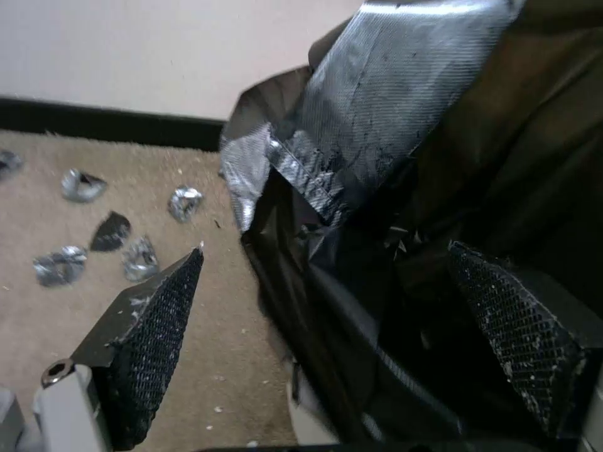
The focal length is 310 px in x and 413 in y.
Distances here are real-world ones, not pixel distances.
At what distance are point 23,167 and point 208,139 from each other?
0.997 ft

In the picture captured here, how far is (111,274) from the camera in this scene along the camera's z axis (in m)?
0.441

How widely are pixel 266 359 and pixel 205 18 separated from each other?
0.394 meters

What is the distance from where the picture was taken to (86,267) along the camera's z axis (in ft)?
1.442

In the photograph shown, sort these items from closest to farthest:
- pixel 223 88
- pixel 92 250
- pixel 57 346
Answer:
1. pixel 57 346
2. pixel 92 250
3. pixel 223 88

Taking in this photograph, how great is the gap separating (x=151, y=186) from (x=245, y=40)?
0.248 m

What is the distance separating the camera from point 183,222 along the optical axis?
50.6cm

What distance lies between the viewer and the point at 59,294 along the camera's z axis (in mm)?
414

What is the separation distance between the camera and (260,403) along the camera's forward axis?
15.17 inches

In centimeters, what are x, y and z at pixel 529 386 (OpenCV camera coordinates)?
(6.3, 3.3, 8.4)

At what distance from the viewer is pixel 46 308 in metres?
0.402

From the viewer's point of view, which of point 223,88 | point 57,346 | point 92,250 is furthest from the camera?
point 223,88

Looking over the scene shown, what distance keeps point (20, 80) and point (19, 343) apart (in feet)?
1.095

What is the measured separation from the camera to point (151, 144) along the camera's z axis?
0.581 meters

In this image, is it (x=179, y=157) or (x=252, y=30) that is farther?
(x=179, y=157)

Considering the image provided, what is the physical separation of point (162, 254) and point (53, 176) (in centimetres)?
23.3

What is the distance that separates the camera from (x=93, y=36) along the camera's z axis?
46.9 cm

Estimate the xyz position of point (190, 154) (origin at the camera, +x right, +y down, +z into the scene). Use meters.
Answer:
(-0.212, -0.108, 0.587)

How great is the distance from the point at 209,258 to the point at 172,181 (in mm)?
150

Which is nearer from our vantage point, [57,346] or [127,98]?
[57,346]

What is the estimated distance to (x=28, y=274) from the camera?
421mm

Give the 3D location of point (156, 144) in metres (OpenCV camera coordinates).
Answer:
(-0.276, -0.122, 0.581)

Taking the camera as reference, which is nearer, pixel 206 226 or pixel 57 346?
pixel 57 346
